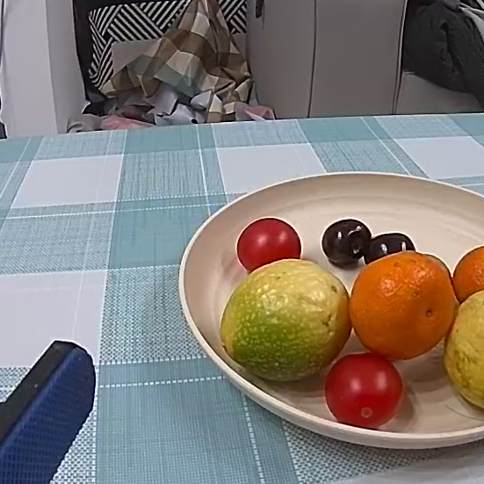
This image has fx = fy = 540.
The cream plate sits 32cm from the camera.
The large orange located at (x=403, y=304) measures 4cm across.
The camera is separated from the large orange located at (x=403, y=304) by 18cm.
The straight-line distance between the large orange located at (x=403, y=304) and the cream plate located at (x=447, y=220) is 14cm.
